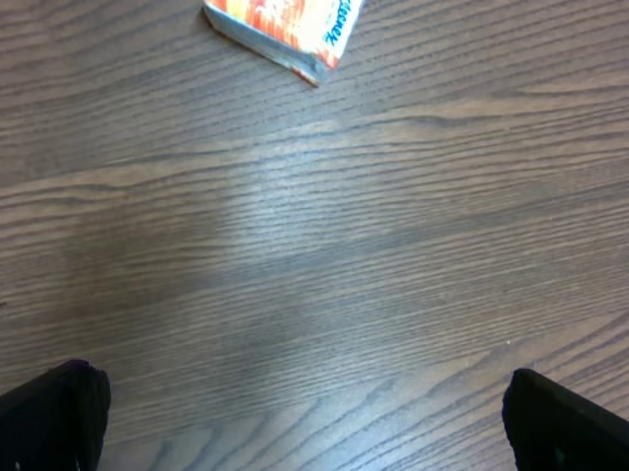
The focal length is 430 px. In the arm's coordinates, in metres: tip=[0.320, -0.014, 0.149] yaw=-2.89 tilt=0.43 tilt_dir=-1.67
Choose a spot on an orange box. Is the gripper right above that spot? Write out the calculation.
Orange box: at (295, 30)
Where the gripper would land: (258, 280)
Offset right in the image ≈ 0.016 m
Offset up in the image ≈ 0.133 m
Image right, in the arm's axes = (cos(yaw), sin(yaw)) = (cos(-2.89), sin(-2.89)) = (-0.969, -0.249)
Image up, in the arm's axes = (-sin(yaw), cos(yaw)) = (0.249, -0.969)
Move = offset right × image right + offset up × image up = 0.016 × (-0.969, -0.249) + 0.133 × (0.249, -0.969) = (0.018, -0.133) m
Target = tip + move = (0.320, -0.014) + (0.018, -0.133) = (0.338, -0.147) m
Distance to move = √(0.018² + (-0.133)²) = 0.134 m
Lined up (within 0.02 m)? 0.134 ≥ 0.02, so no
